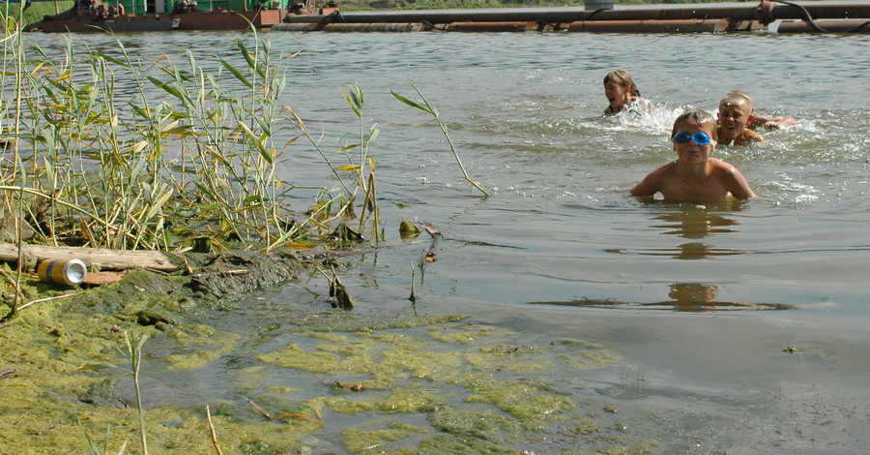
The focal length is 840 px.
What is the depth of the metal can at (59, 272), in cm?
334.8
